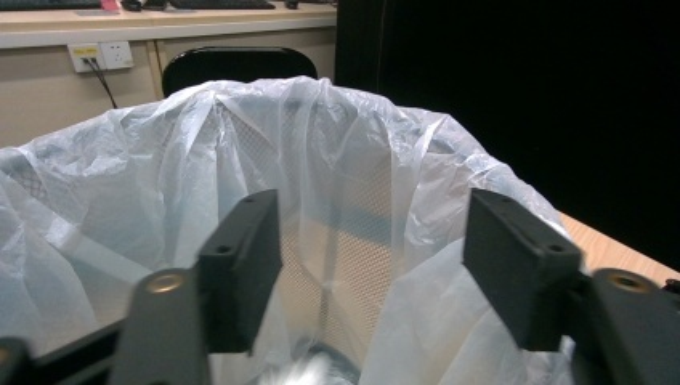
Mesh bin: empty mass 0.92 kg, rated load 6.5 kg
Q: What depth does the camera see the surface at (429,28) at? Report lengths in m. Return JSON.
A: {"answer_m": 1.324}
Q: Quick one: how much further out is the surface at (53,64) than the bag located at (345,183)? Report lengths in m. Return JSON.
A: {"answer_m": 0.858}
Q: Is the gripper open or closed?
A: The gripper is open.
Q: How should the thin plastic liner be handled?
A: Gently, to avoid tearing it
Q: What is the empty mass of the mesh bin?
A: 0.92 kg
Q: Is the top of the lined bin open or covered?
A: Open
